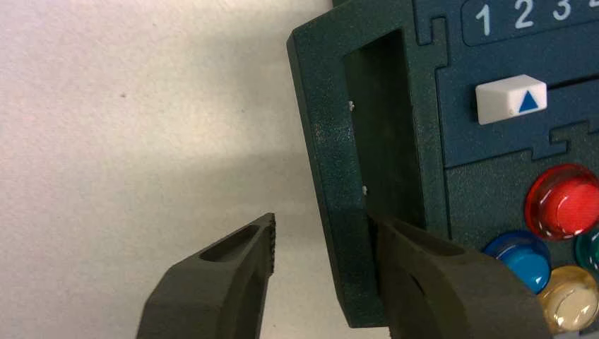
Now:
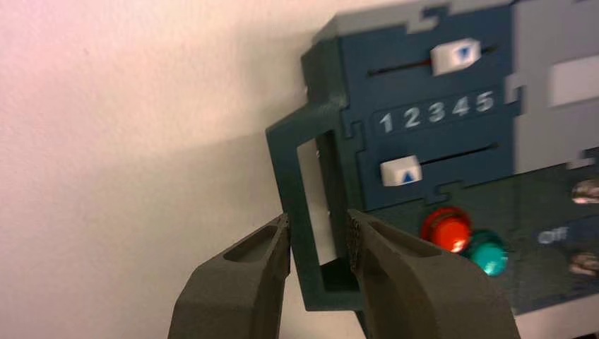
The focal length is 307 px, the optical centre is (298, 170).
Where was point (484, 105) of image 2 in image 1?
out of view
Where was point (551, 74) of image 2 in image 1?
out of view
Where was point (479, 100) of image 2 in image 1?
out of view
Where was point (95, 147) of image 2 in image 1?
[102, 209]
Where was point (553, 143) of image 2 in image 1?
out of view
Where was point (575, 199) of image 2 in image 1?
out of view
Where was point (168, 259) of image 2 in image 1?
out of view
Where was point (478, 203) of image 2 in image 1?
out of view
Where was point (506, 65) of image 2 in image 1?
out of view
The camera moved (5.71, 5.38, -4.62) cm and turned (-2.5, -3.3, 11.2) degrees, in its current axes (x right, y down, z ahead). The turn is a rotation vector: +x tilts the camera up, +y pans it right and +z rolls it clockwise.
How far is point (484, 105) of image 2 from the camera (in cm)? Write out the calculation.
Match in image 1: out of view, so can't triangulate
Depth by eye ≈ 17.7 cm
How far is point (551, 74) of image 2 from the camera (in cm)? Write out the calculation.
Match in image 1: out of view, so can't triangulate
Depth by eye ≈ 17.8 cm
